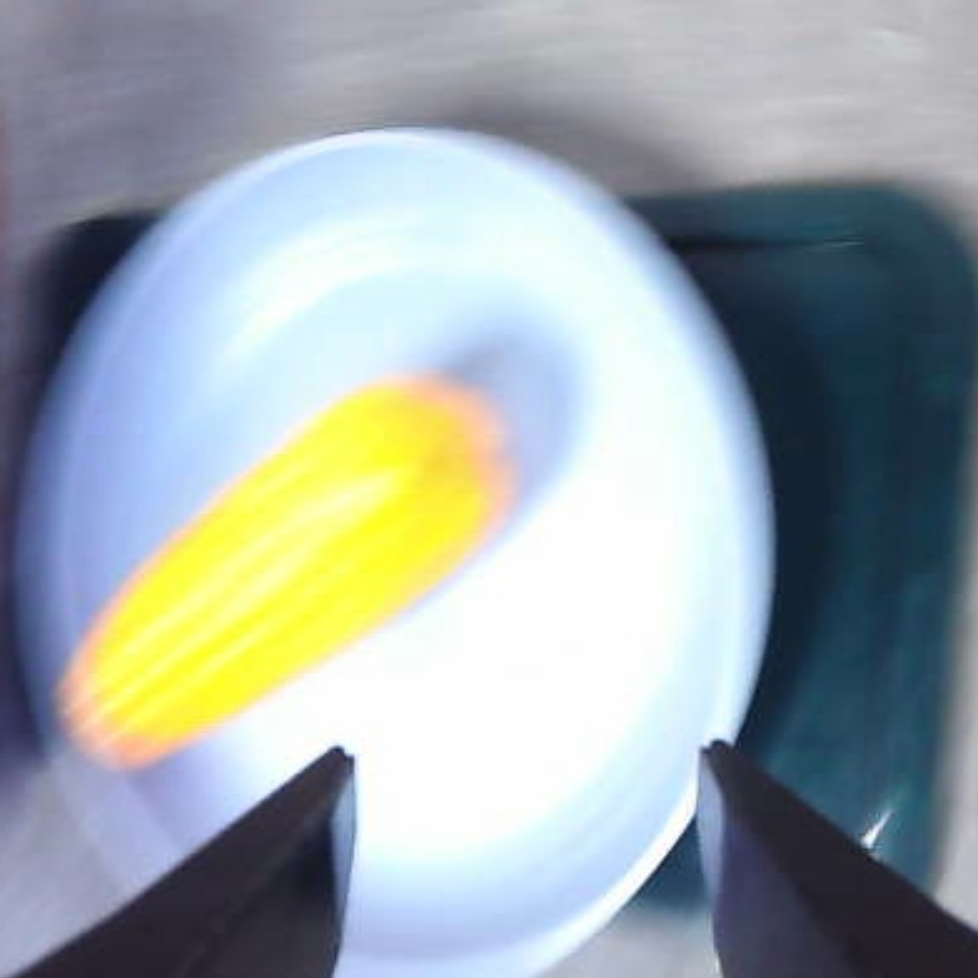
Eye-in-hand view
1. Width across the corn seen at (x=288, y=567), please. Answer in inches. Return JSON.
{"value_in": 1.7}
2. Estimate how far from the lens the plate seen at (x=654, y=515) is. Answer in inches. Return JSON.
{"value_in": 9.6}
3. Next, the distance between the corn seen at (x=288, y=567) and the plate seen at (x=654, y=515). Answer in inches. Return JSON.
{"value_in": 3.1}
